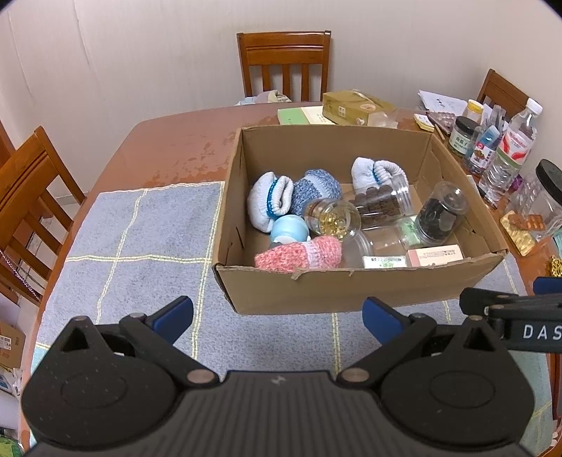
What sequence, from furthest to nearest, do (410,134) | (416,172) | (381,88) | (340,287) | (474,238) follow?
(381,88), (416,172), (410,134), (474,238), (340,287)

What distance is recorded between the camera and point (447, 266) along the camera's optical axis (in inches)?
7.68

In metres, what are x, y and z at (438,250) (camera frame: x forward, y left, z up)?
(0.277, -0.191, -0.026)

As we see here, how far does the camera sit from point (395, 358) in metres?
0.064

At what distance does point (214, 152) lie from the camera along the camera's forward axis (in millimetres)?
493

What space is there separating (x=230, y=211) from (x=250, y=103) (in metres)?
0.846

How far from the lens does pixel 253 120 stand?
57.1 centimetres

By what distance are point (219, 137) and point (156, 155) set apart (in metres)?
0.142

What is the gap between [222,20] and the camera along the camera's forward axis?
0.830m

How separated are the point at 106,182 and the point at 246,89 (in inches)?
30.83

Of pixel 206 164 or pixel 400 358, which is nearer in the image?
pixel 400 358

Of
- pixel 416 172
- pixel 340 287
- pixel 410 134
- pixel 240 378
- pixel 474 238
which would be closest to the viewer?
pixel 240 378

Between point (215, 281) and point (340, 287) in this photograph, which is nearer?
point (340, 287)

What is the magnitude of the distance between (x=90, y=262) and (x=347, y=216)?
37.8cm

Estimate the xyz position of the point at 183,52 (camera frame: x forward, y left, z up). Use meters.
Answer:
(0.924, 0.430, 0.789)

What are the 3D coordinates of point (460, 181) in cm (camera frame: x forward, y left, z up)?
(27.9, -23.3, 6.3)

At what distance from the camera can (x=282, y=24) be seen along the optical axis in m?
0.868

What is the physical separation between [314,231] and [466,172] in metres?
0.413

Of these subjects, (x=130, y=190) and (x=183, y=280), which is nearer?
(x=183, y=280)

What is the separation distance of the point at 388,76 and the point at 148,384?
1.376 meters

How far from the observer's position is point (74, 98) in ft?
3.165

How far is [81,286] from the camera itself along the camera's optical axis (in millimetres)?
299

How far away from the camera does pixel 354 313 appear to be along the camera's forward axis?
279 mm
